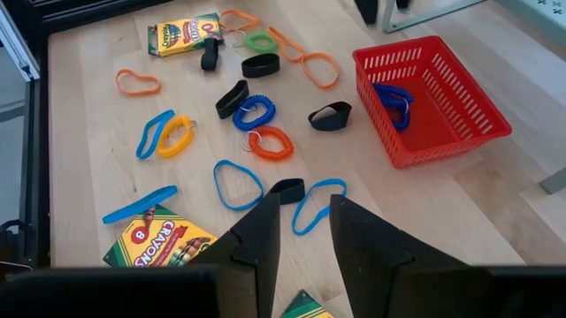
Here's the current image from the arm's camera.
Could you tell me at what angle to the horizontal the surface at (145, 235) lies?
1 deg
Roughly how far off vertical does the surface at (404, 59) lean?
10 deg
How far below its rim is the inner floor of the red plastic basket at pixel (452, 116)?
55 millimeters
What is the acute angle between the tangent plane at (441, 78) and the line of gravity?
9 deg
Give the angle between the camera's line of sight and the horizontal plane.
60 deg
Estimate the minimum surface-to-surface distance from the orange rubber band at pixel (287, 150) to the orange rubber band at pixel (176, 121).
69 millimeters
